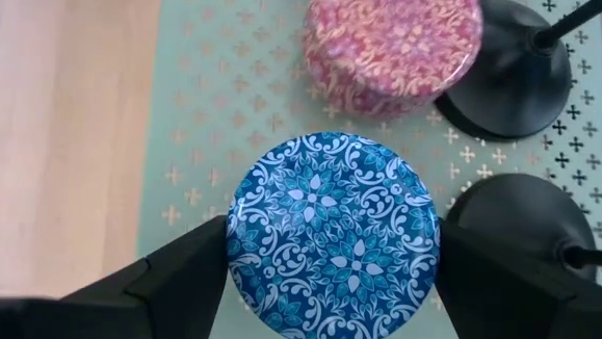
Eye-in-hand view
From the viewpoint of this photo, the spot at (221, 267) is 9 cm away.
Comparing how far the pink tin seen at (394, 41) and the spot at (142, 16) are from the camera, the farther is the spot at (142, 16).
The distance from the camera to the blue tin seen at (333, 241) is 9 cm.
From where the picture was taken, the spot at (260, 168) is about 9 cm away.
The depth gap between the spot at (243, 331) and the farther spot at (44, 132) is 13 cm.
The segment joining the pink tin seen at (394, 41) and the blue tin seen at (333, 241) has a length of 7 cm.
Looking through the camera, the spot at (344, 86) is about 12 cm away.
